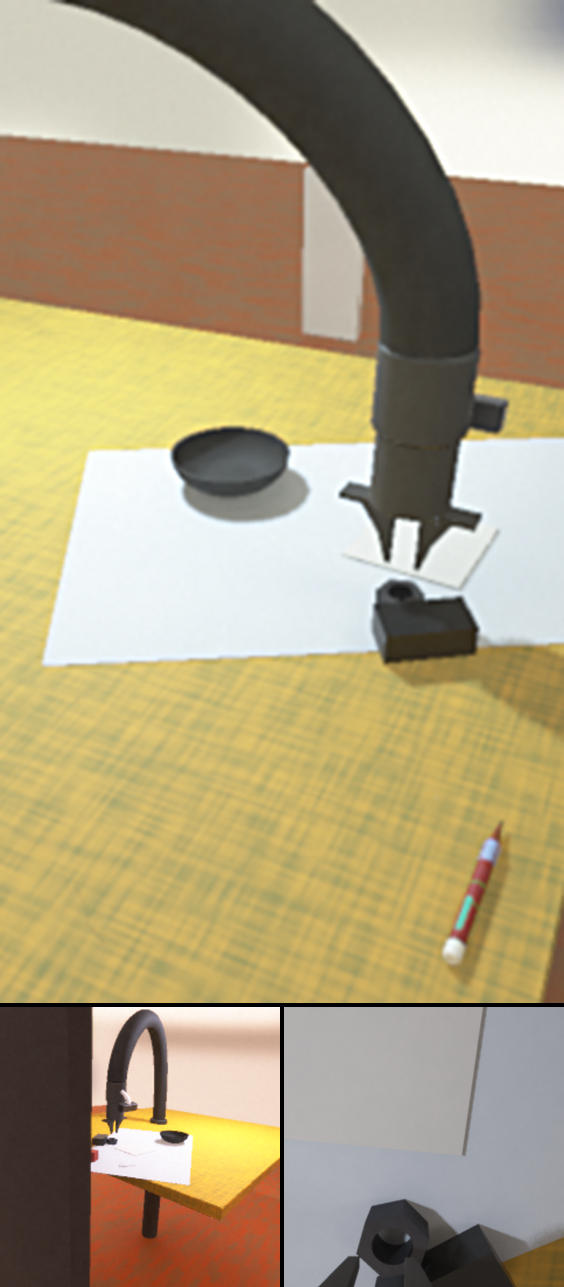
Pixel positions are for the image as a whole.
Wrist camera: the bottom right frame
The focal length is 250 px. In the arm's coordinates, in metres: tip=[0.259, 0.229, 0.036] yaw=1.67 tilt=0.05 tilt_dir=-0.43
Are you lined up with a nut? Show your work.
Nut: pixel (386, 1252)
Where the gripper would land: (391, 1218)
Error right in the picture ≈ -0.001 m
Error up in the picture ≈ -0.015 m
Picture right, in the arm's axes = (cos(yaw), sin(yaw)) = (cos(1.67), sin(1.67)) = (-0.099, 0.995)
Picture up, in the arm's axes = (-sin(yaw), cos(yaw)) = (-0.995, -0.099)
Move = error right · picture right + error up · picture up = -0.001 · (-0.099, 0.995) + (-0.015) · (-0.995, -0.099) = (0.015, 0.000) m
Goal = tip + move = (0.259, 0.229) + (0.015, 0.000) = (0.274, 0.229) m
Distance to move = √(0.015² + 0.000²) = 0.015 m
Lined up (within 0.02 m)? 0.015 < 0.02, so yes
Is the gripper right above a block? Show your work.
Block: pixel (459, 1268)
Where the gripper would land: (391, 1218)
Error right in the picture ≈ 0.034 m
Error up in the picture ≈ -0.010 m
Picture right, in the arm's axes = (cos(yaw), sin(yaw)) = (cos(1.67), sin(1.67)) = (-0.099, 0.995)
Picture up, in the arm's axes = (-sin(yaw), cos(yaw)) = (-0.995, -0.099)
Move = error right · picture right + error up · picture up = 0.034 · (-0.099, 0.995) + (-0.010) · (-0.995, -0.099) = (0.007, 0.035) m
Goal = tip + move = (0.259, 0.229) + (0.007, 0.035) = (0.266, 0.264) m
Distance to move = √(0.007² + 0.035²) = 0.036 m
Lined up (within 0.02 m)? 0.036 ≥ 0.02, so no
